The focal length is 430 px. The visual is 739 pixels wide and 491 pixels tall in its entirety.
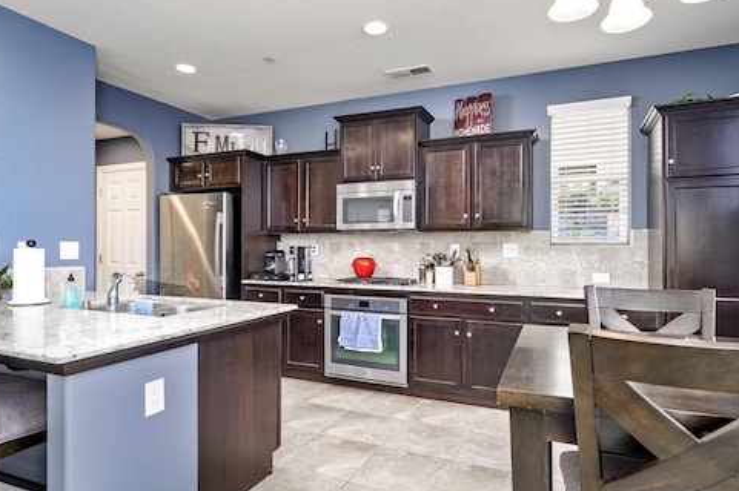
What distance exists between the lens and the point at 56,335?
5.18ft

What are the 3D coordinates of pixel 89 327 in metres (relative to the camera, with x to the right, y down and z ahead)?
(-1.10, 0.32, 1.71)

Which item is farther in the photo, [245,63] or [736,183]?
[245,63]

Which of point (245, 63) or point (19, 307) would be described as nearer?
point (19, 307)

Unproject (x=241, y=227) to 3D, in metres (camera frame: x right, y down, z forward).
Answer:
(-1.32, -0.18, 4.48)

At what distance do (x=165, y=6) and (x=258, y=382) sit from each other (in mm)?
2471

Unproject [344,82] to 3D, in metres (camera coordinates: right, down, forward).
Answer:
(-0.24, -1.57, 4.15)

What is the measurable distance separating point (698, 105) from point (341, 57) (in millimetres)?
2589

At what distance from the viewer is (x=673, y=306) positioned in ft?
6.07

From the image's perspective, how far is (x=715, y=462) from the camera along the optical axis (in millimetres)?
831

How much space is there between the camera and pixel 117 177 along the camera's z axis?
544 cm

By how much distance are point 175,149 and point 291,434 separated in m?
3.55

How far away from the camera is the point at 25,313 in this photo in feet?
6.79

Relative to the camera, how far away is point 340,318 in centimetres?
391

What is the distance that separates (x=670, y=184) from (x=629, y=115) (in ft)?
3.31

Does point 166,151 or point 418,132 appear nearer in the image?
point 418,132

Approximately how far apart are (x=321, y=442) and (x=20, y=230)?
2491mm

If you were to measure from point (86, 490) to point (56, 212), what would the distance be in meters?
2.44

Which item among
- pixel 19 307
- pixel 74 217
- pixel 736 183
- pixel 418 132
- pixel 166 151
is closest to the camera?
pixel 19 307

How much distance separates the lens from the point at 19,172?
9.69 ft

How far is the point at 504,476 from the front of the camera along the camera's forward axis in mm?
2363

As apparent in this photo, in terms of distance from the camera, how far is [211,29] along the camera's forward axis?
3135 mm

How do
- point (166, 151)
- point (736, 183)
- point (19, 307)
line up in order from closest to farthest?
point (19, 307), point (736, 183), point (166, 151)
